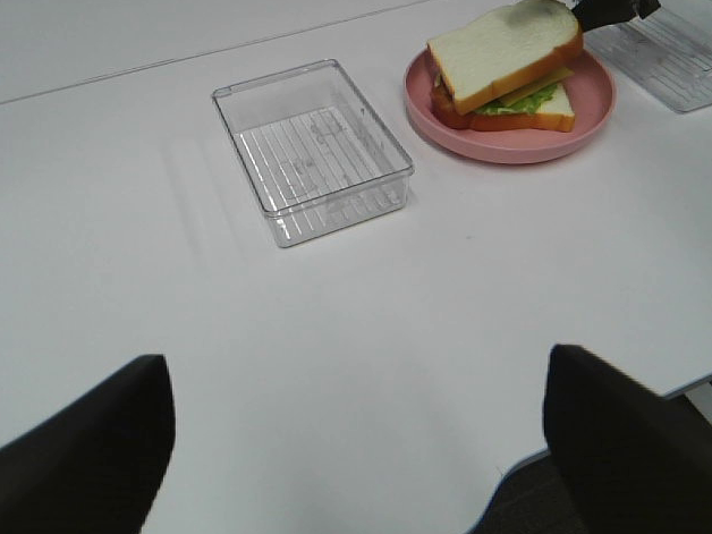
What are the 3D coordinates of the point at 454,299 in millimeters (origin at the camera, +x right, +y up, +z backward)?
(76, -25, -436)

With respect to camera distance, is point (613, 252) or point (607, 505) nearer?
point (607, 505)

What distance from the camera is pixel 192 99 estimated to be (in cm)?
62.0

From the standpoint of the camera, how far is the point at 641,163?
1.723 feet

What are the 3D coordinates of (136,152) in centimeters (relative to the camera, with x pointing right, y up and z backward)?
(-22.2, 11.6, -56.4)

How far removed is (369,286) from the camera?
448mm

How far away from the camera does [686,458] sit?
0.077 m

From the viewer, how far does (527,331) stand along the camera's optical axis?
16.38 inches

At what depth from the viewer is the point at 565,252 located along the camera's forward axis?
0.462 m

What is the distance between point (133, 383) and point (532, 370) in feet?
1.116

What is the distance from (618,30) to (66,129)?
602 mm

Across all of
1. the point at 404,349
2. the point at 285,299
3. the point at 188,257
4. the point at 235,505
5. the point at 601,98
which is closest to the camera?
the point at 235,505

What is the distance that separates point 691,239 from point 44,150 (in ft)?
2.005

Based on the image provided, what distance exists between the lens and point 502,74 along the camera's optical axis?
0.528 metres

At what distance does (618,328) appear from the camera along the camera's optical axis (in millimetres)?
415

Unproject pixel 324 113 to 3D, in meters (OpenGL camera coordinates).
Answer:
(-0.033, 0.164, -0.593)

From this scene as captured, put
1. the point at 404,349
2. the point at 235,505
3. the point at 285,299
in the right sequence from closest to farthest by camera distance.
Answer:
the point at 235,505 < the point at 404,349 < the point at 285,299

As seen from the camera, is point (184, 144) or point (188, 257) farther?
point (184, 144)

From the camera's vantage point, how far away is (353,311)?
0.433 m

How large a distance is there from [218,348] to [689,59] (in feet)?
1.673

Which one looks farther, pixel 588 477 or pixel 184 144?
pixel 184 144

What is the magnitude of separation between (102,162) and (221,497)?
361 mm

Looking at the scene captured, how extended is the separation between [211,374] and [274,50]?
0.438 metres
